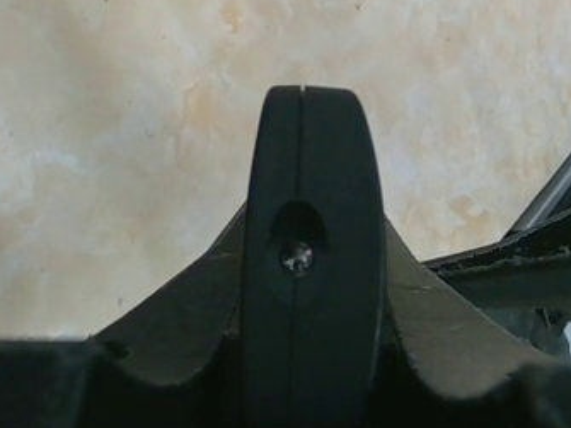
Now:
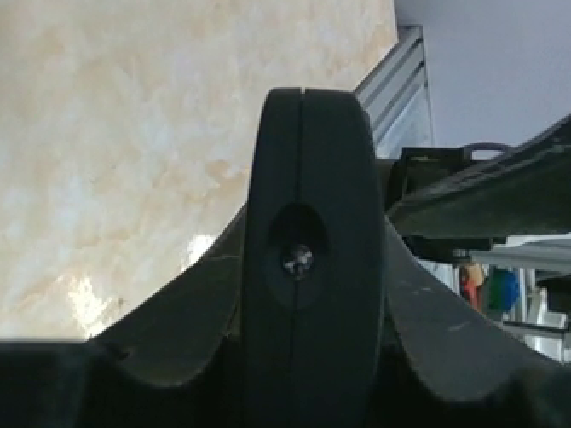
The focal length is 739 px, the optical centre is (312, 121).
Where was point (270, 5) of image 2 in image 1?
[497, 38]
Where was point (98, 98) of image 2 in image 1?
hidden
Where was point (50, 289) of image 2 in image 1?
hidden
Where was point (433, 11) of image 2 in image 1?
out of view
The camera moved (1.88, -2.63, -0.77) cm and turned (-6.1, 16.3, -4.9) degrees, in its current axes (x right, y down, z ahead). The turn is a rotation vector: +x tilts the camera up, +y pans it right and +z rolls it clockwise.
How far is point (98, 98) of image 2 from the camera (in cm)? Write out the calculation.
Same point in image 1: hidden, so can't triangulate
Depth by eye ≈ 37.9 cm
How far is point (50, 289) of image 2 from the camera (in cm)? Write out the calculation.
Same point in image 1: hidden, so can't triangulate
Depth by eye ≈ 35.1 cm
